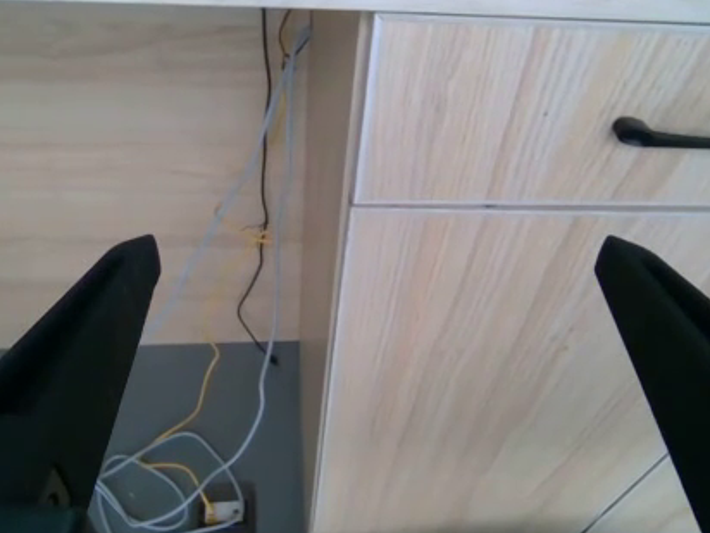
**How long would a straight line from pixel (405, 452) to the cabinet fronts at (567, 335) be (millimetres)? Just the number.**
253

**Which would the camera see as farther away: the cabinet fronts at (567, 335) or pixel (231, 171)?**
pixel (231, 171)

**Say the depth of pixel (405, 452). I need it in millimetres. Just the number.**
663

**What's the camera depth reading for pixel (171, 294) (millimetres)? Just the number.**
1078

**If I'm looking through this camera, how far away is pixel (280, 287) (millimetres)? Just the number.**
1063

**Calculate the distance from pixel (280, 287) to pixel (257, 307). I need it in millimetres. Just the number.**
81

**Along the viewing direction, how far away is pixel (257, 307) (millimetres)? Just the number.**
1110

